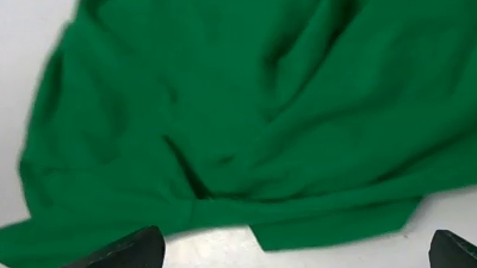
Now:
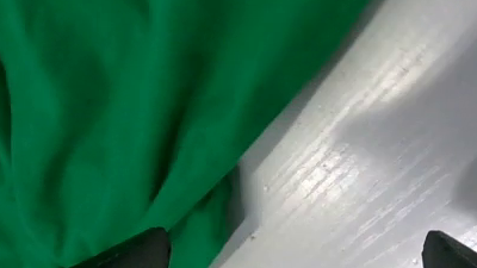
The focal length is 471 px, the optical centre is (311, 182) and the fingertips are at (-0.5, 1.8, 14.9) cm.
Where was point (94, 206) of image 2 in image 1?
[327, 156]
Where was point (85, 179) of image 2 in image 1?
[331, 135]
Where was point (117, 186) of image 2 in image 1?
[366, 155]
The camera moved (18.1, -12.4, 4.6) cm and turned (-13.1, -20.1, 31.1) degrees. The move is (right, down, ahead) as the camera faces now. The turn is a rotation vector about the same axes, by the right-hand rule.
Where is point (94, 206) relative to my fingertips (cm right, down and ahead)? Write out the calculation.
In image 1: (327, 156)
Lens distortion: small
With the camera's turn undone = (327, 156) rotated by (13.1, 20.1, -31.1) degrees = (449, -10)
Disparity in x = 449 − 94 = 355 px
Pixels from centre = 449 − 311 = 138 px
Depth = (focal length × move right − pixels from centre × move ahead) ÷ disparity = (471 × 18.1 − 138 × 4.6) ÷ 355 = (8525.1 − 634.8) ÷ 355 = 7890.3 ÷ 355 = 22.2 cm
Right of the camera = (x − centre x) × depth ÷ focal length = (94 − 311) × 22.2 ÷ 471 = -10.2 cm
Down from the camera = (y − centre y) × depth ÷ focal length = (206 − 182) × 22.2 ÷ 471 = 1.1 cm
Offset = (right, down, depth) − fingertips = (-10.2, 1.1, 22.2) − (-0.5, 1.8, 14.9) = (-9.7, -0.7, 7.3) cm
Is that point where the fingertips would close? no
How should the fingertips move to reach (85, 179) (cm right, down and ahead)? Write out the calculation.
In image 1: (331, 135)
Lens distortion: small
With the camera's turn undone = (331, 135) rotated by (13.1, 20.1, -31.1) degrees = (441, -33)
Disparity in x = 441 − 85 = 356 px
Pixels from centre = 441 − 311 = 130 px
Depth = (focal length × move right − pixels from centre × move ahead) ÷ disparity = (471 × 18.1 − 130 × 4.6) ÷ 356 = (8525.1 − 598) ÷ 356 = 7927.1 ÷ 356 = 22.3 cm
Right of the camera = (x − centre x) × depth ÷ focal length = (85 − 311) × 22.3 ÷ 471 = -10.7 cm
Down from the camera = (y − centre y) × depth ÷ focal length = (179 − 182) × 22.3 ÷ 471 = -0.1 cm
Offset = (right, down, depth) − fingertips = (-10.7, -0.1, 22.3) − (-0.5, 1.8, 14.9) = (-10.2, -1.9, 7.4) cm
Is that point where the fingertips would close? no
